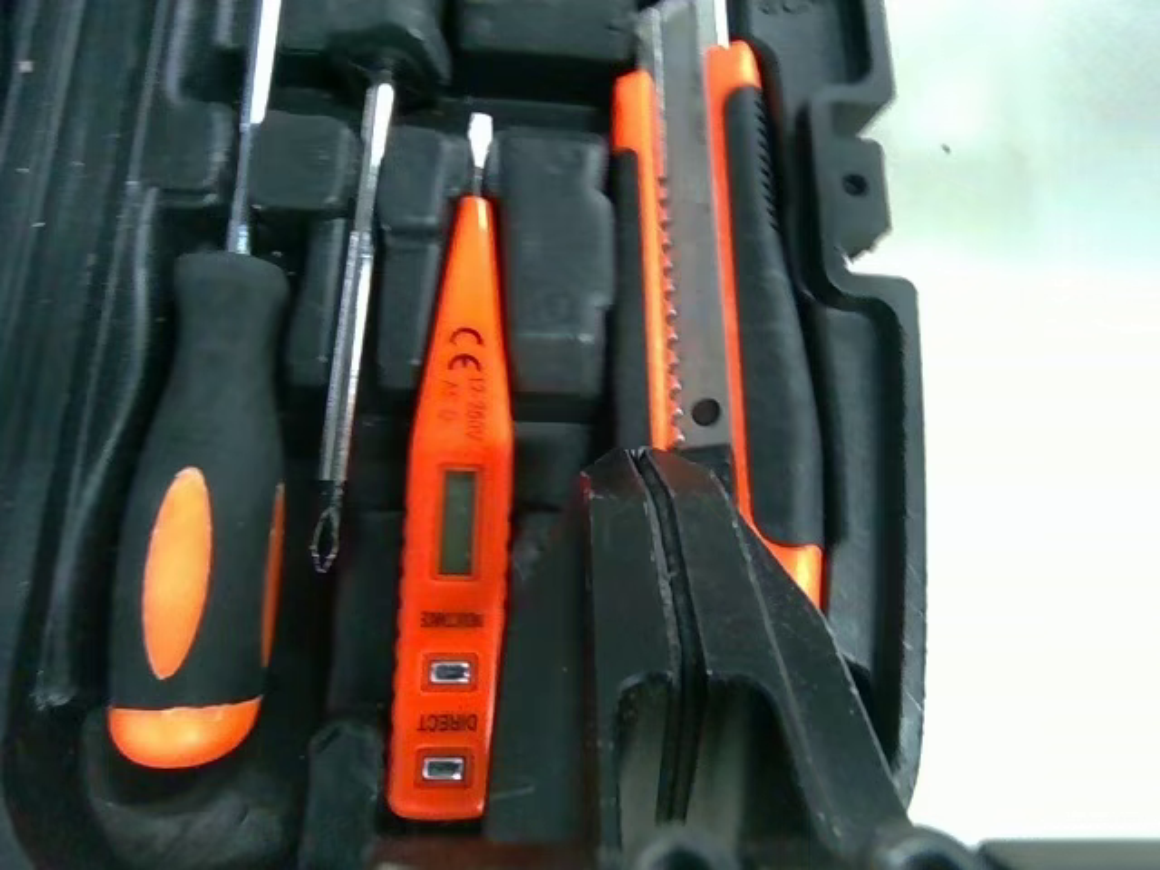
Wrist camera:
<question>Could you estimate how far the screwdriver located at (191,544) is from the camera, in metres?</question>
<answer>Maybe 0.107 metres.</answer>
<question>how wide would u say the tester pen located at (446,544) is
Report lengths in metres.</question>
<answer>It's about 0.017 metres across.</answer>
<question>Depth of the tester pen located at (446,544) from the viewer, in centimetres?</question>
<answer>11.5 centimetres or so.</answer>
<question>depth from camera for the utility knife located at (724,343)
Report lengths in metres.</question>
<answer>Looks like 0.129 metres.</answer>
